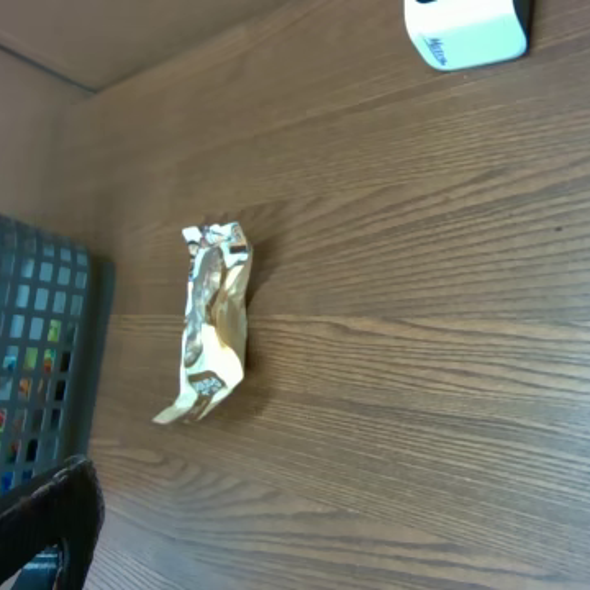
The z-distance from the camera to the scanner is 40.4 centimetres.
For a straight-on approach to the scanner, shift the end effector 8.3 centimetres to the right and 8.6 centimetres up.
